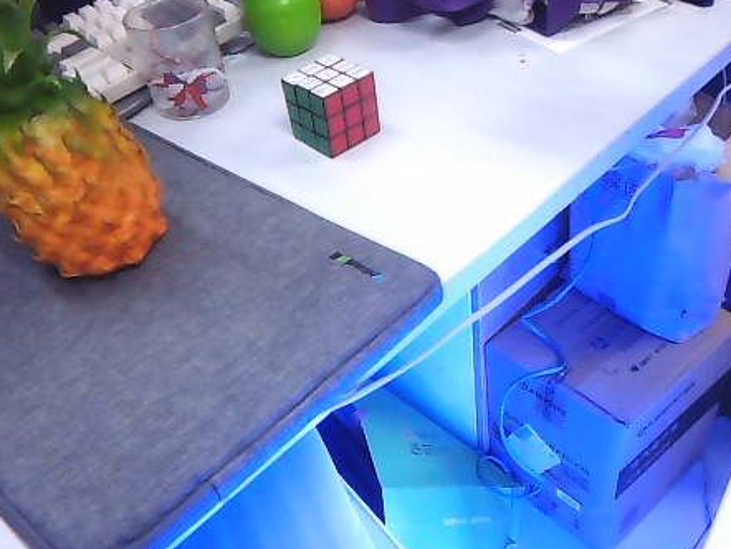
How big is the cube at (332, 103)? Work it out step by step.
True size ≈ 8.7 cm
Edge pixels: (322, 56), (342, 151)
Apparent size = √((342 − 322)² + (151 − 56)²) = 97 px
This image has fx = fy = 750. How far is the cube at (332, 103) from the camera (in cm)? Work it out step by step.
Distance from the camera = focal length × true size ÷ apparent size = 750 × 8.7 ÷ 97 = 67.3 cm
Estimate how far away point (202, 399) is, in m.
0.430
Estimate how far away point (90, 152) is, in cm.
47.5
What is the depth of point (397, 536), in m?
1.052
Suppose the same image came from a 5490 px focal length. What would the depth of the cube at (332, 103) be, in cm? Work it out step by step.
Distance from the camera = focal length × true size ÷ apparent size = 5490 × 8.7 ÷ 97 = 492.4 cm
